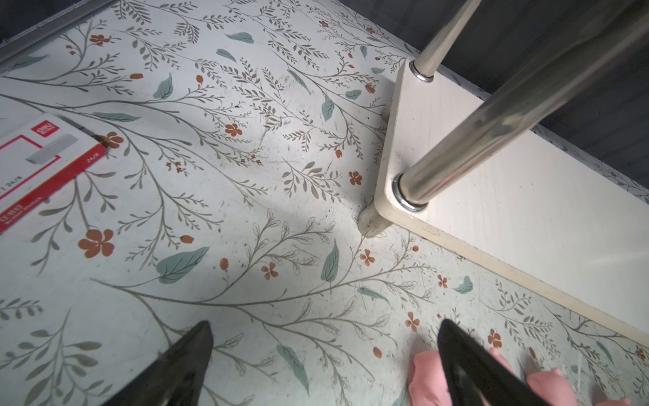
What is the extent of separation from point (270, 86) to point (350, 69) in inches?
5.07

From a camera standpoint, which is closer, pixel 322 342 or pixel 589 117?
pixel 322 342

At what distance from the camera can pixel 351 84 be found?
1.011ft

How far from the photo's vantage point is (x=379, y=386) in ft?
0.547

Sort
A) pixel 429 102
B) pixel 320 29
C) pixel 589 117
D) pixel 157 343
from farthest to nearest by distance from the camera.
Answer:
1. pixel 589 117
2. pixel 320 29
3. pixel 429 102
4. pixel 157 343

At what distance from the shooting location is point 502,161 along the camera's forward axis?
231mm

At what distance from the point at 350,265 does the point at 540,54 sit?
164 mm

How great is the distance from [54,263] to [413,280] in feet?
0.846

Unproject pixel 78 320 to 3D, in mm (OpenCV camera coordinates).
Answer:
(-139, 62, 128)

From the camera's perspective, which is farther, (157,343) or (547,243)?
(547,243)

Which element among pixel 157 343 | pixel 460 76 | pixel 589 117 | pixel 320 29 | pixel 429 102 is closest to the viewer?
pixel 157 343

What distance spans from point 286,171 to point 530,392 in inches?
7.69

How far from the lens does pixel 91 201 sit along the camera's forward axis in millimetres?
153

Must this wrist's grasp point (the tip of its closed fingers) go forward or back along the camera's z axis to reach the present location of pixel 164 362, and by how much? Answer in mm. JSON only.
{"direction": "back", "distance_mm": 23}

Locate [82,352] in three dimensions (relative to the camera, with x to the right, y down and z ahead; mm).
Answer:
(-132, 76, 124)

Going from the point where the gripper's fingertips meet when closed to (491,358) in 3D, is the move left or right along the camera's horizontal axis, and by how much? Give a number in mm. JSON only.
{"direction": "right", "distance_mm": 53}

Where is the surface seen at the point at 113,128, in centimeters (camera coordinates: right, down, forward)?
(-16.6, -5.5, 17.8)

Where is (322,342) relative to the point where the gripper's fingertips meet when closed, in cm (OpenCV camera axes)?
(-0.1, 4.4, 7.2)

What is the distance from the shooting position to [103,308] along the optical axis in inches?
5.26

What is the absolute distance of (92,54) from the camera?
197 millimetres

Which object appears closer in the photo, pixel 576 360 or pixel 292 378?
pixel 292 378

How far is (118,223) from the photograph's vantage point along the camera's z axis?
0.153 meters

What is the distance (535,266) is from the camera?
18.2 centimetres

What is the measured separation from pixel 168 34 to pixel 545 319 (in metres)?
0.494

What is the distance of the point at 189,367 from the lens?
0.260 feet

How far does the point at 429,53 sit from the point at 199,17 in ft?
0.844

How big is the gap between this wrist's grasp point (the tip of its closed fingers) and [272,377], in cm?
8.3
